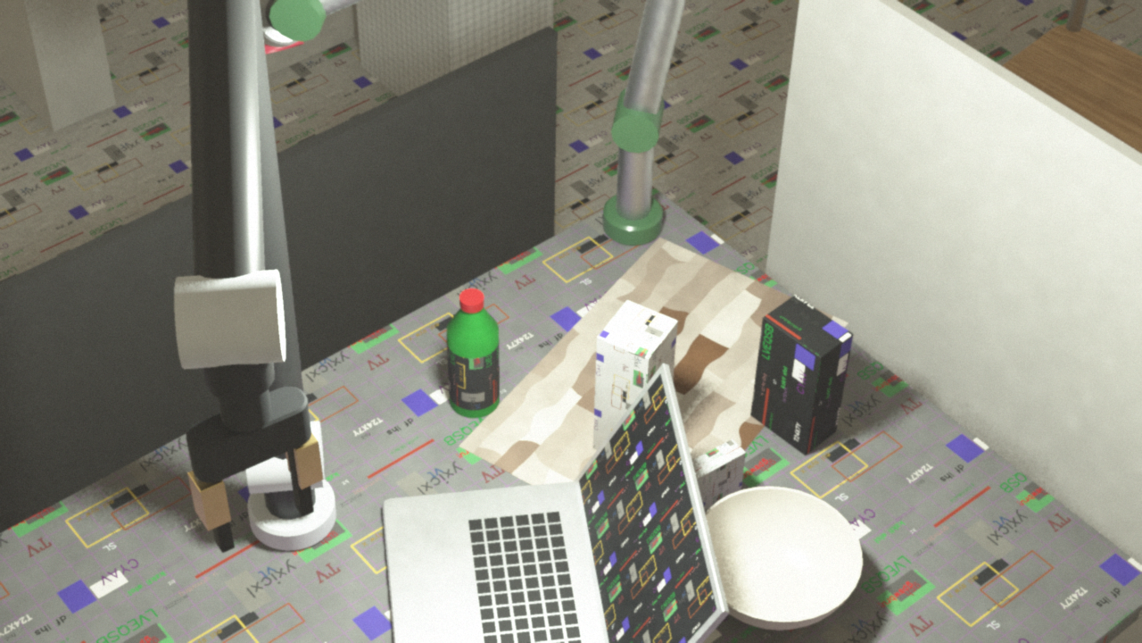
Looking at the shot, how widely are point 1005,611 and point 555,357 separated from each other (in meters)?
0.67

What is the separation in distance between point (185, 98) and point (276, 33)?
1.66 meters

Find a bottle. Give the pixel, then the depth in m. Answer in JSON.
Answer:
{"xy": [473, 358], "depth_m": 2.300}

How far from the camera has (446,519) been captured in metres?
2.24

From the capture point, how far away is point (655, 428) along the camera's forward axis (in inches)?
84.27

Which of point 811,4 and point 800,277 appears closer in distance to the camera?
point 811,4

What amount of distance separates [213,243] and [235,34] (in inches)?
8.22

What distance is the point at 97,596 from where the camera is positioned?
2.17 metres

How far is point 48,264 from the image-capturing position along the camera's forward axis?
2.37m

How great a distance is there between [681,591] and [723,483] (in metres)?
0.29

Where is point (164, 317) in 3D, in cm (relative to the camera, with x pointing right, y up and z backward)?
(-55.8, 0.6, -254.7)

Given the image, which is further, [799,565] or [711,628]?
[799,565]

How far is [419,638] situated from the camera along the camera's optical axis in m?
2.12

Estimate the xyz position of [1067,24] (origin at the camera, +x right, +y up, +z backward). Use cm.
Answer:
(91.7, 54.8, -342.4)

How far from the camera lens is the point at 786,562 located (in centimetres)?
221.6

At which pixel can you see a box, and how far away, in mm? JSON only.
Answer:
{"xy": [800, 374], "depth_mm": 2263}

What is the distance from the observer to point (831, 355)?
2234 mm

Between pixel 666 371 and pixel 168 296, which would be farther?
pixel 168 296

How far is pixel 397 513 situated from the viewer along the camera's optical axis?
2.25 m
